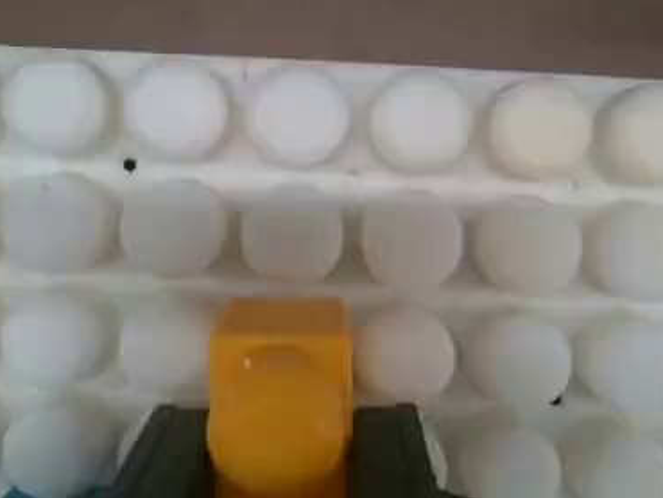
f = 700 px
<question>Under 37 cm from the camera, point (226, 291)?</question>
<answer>yes</answer>
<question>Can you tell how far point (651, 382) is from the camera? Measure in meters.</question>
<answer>That's 0.188 m.</answer>
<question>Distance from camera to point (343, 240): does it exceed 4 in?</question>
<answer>yes</answer>
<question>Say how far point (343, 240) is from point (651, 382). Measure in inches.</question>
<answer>About 3.6 in apart.</answer>
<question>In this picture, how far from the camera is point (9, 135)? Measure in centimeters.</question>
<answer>It's 18.6 cm away.</answer>
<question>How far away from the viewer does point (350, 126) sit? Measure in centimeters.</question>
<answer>Looks like 17.8 cm.</answer>
